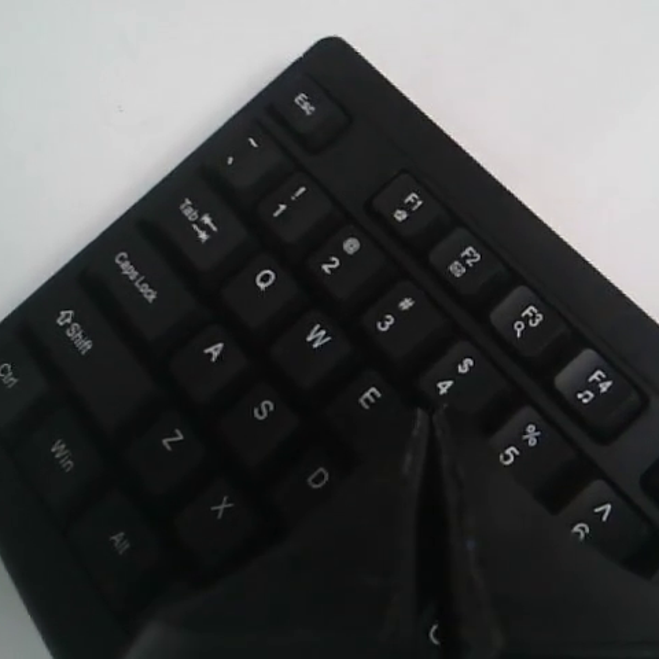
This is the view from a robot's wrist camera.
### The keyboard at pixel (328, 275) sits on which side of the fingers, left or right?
It's left for the keyboard.

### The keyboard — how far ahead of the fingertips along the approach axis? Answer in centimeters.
About 5 centimeters along the axis.

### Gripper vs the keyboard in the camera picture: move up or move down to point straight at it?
Nudge it up.

